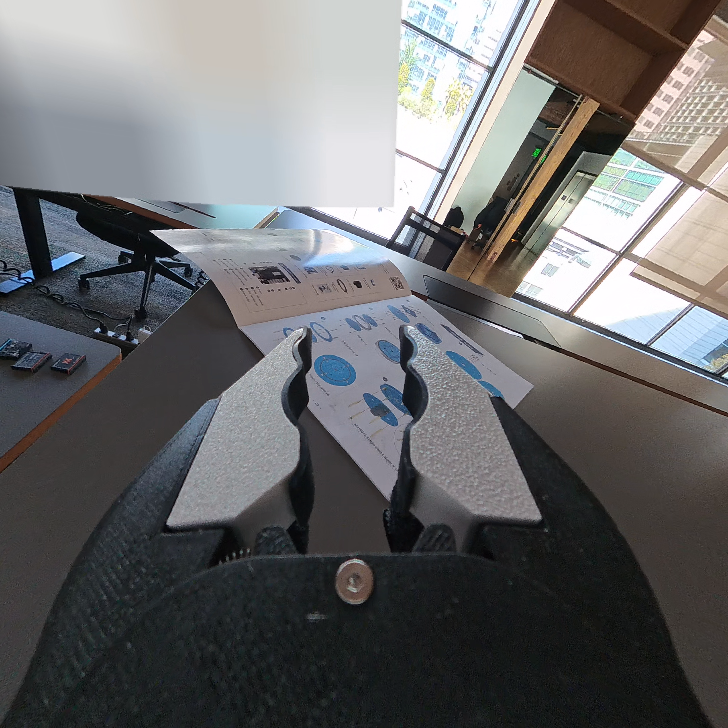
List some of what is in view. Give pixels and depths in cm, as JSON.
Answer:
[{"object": "dark desk", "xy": [600, 451], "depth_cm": 35.7}]

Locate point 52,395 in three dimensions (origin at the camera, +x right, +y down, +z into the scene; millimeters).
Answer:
(-633, 62, 651)

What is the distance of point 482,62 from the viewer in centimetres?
263.0

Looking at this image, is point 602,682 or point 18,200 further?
point 18,200

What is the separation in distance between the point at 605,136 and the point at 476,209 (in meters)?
0.988

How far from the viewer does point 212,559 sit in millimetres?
57

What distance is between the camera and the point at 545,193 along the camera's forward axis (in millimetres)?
2623

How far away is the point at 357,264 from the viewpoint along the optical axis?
1.455 feet

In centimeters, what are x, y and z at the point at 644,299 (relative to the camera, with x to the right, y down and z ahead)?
(328.6, -76.9, 382.2)

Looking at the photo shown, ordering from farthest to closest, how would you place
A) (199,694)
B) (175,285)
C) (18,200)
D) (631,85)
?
(631,85) → (175,285) → (18,200) → (199,694)

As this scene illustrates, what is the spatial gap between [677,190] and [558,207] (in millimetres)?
1496

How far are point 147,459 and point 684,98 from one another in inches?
166.40

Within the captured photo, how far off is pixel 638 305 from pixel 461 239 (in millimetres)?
3205

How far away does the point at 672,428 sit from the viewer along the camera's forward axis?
472 millimetres

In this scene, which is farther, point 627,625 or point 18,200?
point 18,200

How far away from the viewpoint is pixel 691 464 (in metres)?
0.410

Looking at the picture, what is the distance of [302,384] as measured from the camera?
0.343ft

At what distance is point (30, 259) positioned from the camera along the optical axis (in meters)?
1.719
